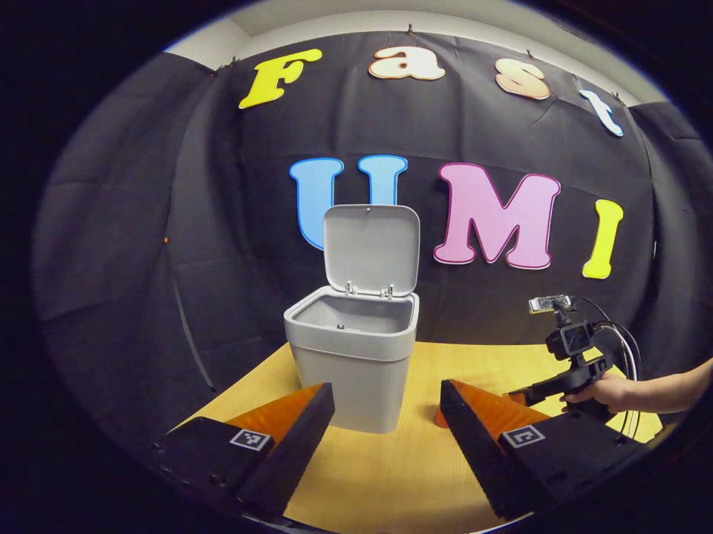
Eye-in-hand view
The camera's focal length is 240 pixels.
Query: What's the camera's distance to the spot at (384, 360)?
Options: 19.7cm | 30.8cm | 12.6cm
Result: 30.8cm
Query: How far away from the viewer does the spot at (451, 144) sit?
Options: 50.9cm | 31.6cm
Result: 50.9cm
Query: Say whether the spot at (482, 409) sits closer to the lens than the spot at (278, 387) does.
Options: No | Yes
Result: Yes
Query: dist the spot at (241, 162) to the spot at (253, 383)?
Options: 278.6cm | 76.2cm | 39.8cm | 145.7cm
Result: 76.2cm
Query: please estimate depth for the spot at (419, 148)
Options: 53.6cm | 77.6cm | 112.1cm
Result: 53.6cm
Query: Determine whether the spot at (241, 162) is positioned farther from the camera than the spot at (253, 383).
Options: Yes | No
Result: Yes
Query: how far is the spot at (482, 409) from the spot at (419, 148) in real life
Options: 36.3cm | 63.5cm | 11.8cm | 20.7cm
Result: 63.5cm
